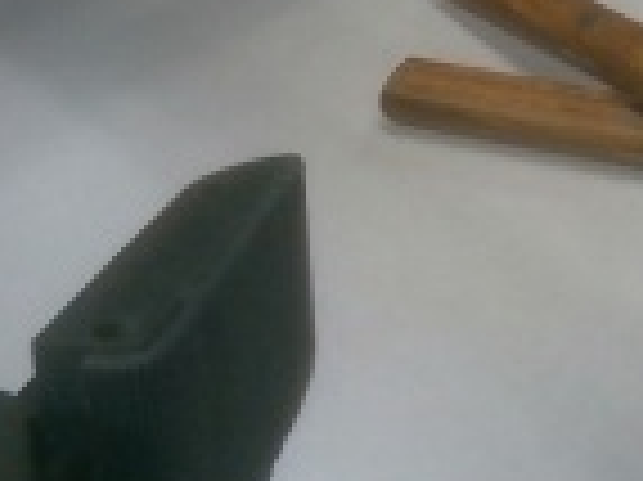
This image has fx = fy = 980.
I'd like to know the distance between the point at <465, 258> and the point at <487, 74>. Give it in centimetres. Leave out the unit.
4.5
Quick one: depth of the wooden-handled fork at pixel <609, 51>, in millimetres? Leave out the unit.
197
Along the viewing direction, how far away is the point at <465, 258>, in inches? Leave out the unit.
7.8
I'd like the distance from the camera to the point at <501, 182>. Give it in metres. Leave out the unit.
0.208
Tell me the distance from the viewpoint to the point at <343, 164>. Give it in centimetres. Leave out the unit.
22.9
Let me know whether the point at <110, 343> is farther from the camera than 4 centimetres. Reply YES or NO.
YES.
